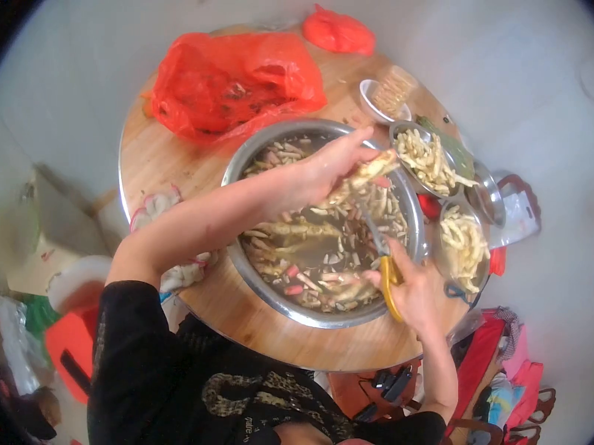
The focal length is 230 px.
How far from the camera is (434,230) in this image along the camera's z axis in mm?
569

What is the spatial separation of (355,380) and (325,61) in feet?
3.74

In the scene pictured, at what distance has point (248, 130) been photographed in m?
0.42

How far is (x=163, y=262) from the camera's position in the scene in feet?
0.74

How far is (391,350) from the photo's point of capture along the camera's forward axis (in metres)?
0.42

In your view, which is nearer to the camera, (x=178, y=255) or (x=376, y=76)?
(x=178, y=255)

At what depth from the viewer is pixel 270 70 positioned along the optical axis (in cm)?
38.1

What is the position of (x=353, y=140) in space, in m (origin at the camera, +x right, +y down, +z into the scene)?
(0.070, -0.104, 0.268)

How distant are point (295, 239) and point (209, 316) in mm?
211

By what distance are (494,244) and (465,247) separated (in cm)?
69.7

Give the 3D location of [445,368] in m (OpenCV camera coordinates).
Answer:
(0.239, 0.240, 0.257)

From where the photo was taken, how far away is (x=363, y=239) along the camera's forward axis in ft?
1.24

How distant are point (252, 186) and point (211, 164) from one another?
0.741 ft

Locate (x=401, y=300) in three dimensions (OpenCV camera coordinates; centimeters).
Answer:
(14.5, 10.9, 28.2)

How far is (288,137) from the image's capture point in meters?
0.39

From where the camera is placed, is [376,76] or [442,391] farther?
[376,76]

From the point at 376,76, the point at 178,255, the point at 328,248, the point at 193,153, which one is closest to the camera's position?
the point at 178,255

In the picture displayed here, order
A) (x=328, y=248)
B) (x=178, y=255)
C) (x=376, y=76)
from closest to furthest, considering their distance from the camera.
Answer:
(x=178, y=255) < (x=328, y=248) < (x=376, y=76)

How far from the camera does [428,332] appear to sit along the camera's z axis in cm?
26.8

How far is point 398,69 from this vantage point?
1.666 ft

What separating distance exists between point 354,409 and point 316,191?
0.84 meters

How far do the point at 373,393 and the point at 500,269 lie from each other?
93.2 centimetres
